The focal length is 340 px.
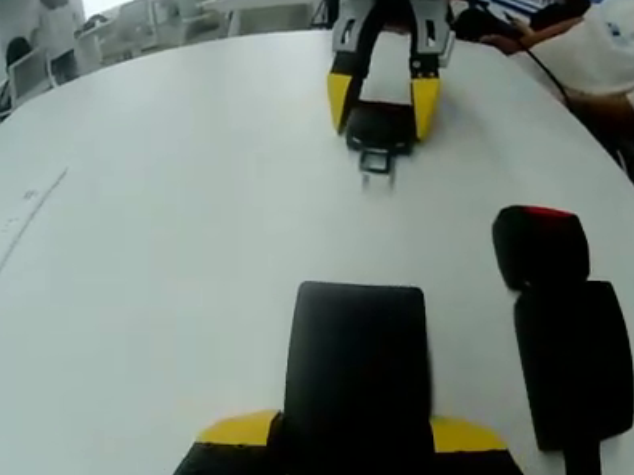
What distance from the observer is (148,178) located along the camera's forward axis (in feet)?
0.819

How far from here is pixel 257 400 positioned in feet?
0.427

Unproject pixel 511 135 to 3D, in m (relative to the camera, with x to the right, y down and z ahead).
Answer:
(0.180, -0.099, 0.273)

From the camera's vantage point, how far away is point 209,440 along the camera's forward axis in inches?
3.26

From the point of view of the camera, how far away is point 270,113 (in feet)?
1.013

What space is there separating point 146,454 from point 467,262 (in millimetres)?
188

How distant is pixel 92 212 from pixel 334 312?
0.729ft

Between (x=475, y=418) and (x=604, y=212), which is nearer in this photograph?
(x=475, y=418)

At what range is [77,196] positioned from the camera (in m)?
0.247

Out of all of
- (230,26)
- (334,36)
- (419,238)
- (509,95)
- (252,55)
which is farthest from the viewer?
(230,26)

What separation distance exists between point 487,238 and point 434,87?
12.2cm

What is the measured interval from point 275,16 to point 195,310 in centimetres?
215.9

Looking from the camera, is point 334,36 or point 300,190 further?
point 334,36

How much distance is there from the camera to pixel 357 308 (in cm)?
11.6

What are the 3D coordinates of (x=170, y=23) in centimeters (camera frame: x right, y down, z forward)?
(-171.4, -245.3, 306.5)

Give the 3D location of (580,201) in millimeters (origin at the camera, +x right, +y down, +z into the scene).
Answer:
(203, -32, 206)

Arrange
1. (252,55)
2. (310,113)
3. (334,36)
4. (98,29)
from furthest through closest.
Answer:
(98,29), (252,55), (310,113), (334,36)

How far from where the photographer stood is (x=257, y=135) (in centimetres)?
27.9

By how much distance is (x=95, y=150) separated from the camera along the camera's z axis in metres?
0.305

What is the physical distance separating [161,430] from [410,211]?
182 millimetres

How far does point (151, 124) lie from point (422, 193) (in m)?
0.289

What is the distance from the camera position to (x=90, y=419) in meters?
0.121

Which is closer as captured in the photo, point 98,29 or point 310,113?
point 310,113
